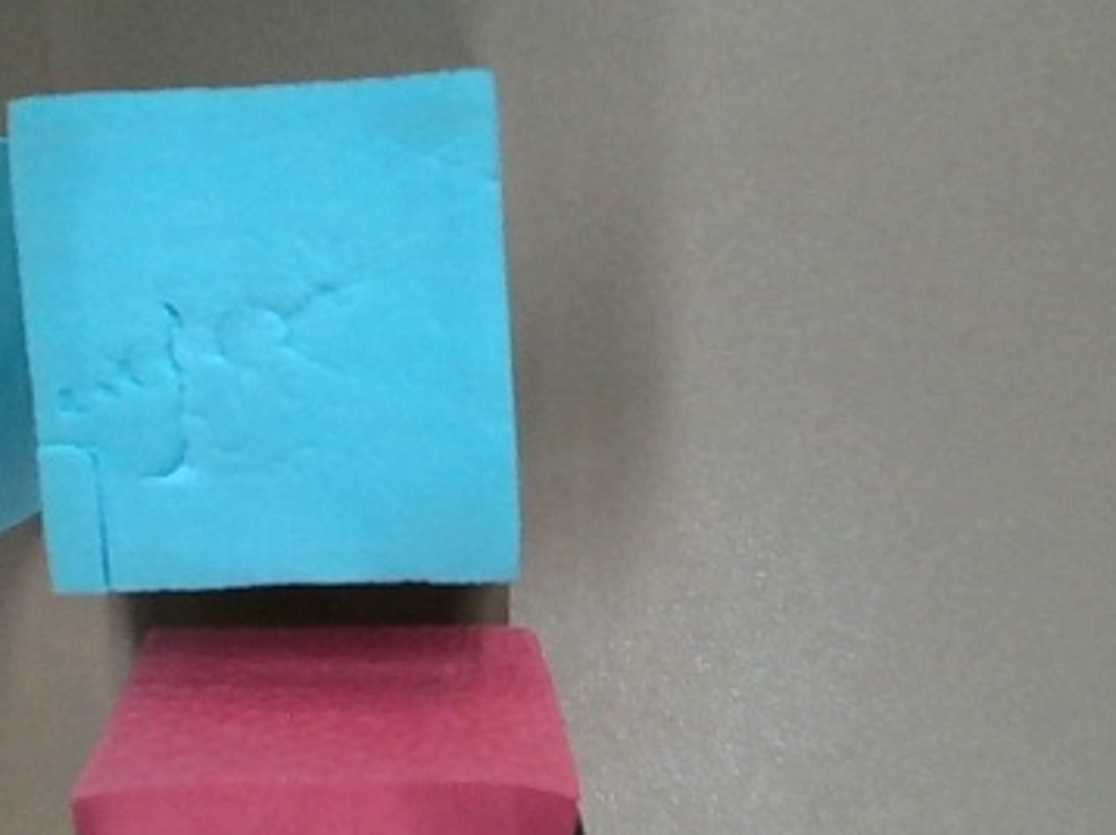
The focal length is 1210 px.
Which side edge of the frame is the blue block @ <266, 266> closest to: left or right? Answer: left
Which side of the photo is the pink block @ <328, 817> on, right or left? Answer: left
